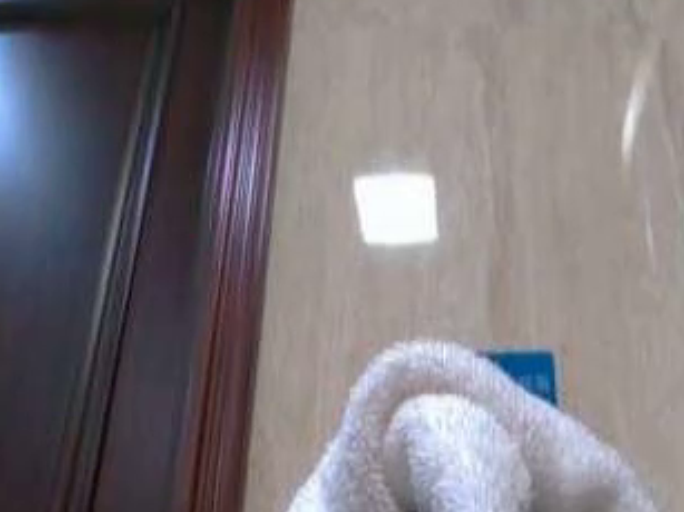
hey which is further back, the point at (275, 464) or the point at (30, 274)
the point at (30, 274)
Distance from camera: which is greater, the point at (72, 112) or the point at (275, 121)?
the point at (72, 112)
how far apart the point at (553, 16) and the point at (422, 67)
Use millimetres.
160 mm
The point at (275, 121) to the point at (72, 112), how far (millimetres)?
326 mm
